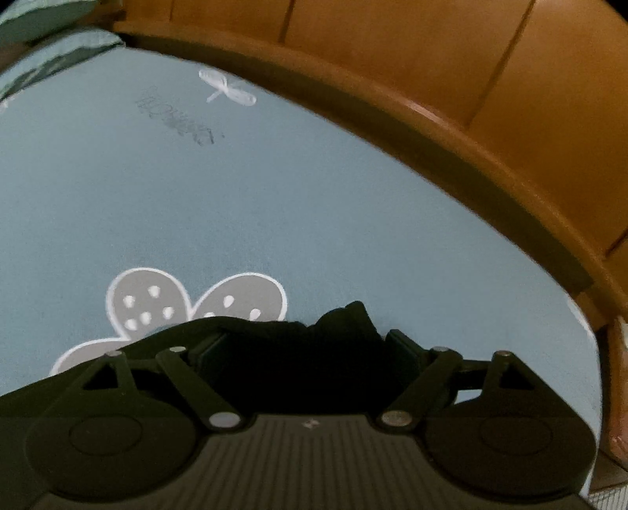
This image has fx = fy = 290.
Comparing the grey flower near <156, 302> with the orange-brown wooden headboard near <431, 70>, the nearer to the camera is the grey flower.
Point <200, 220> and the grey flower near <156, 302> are 68 millimeters apart.
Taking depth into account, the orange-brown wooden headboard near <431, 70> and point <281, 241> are 254 millimeters apart.
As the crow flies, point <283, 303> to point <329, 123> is 244 millimeters.
